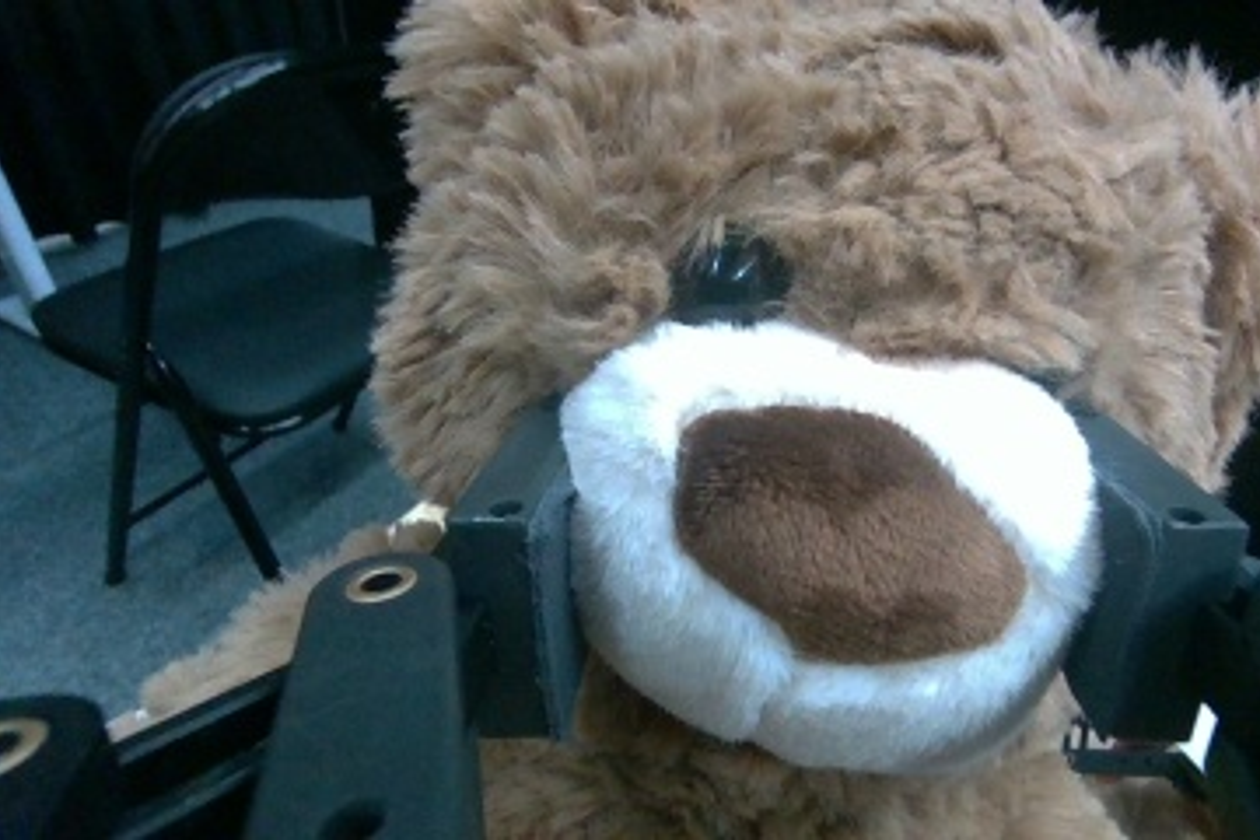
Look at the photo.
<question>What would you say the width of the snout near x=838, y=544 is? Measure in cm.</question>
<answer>My estimate is 3.5 centimetres.</answer>
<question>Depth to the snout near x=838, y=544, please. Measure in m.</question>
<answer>I'd estimate 0.078 metres.</answer>
